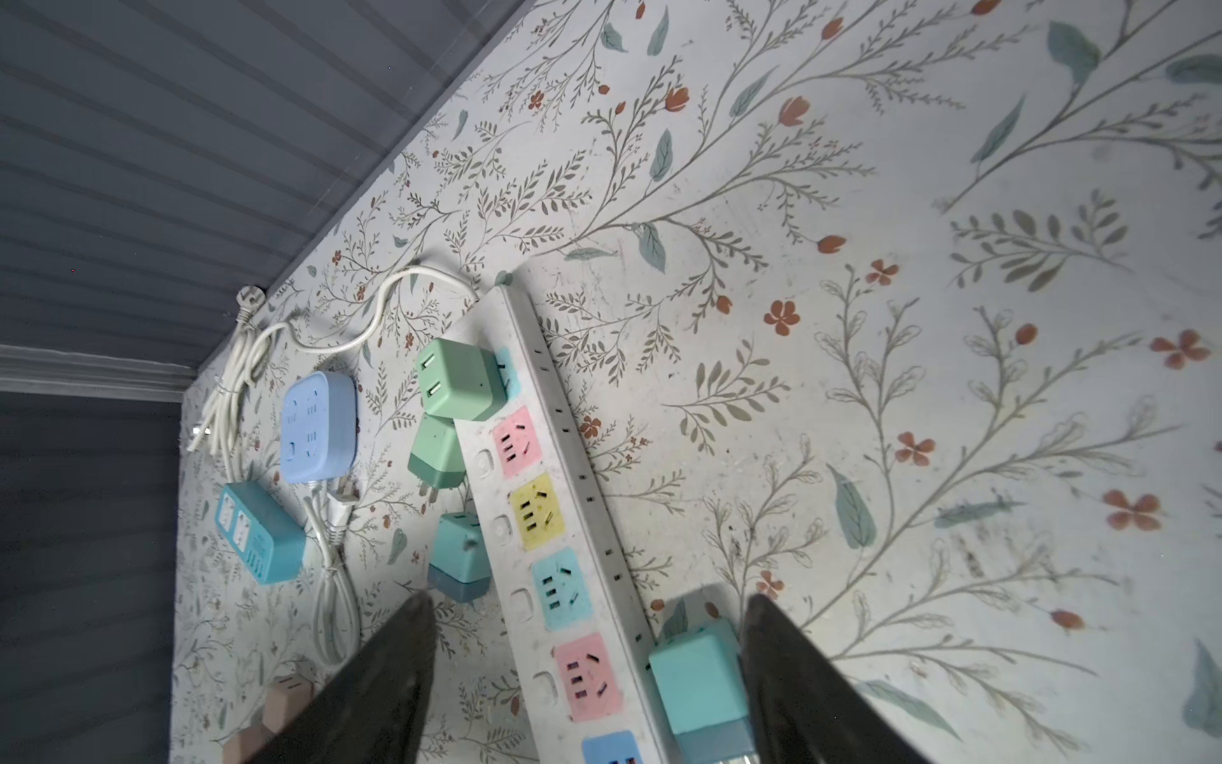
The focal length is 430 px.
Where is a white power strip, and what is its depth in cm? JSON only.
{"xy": [587, 682], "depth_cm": 22.3}
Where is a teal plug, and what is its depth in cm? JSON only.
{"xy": [456, 367], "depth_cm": 25.7}
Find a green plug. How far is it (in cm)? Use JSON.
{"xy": [435, 463], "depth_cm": 31.5}
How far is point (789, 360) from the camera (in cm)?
21.6
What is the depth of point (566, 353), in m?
0.29
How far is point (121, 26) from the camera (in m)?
0.34
